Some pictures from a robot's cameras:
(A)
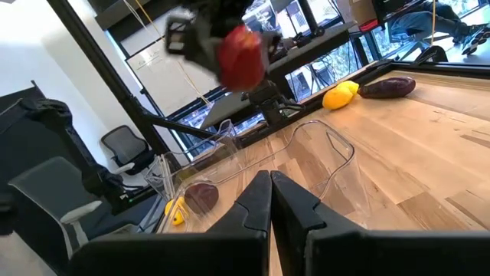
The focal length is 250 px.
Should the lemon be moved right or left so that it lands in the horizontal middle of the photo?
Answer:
left
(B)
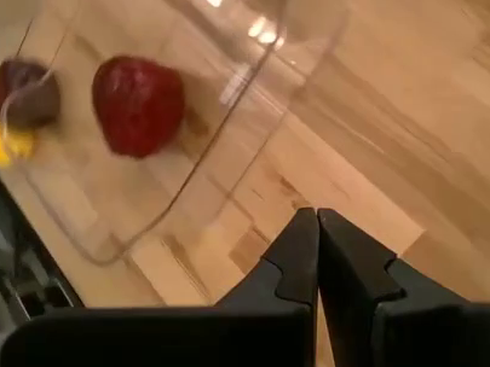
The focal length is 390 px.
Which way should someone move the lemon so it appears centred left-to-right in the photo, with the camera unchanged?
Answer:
right
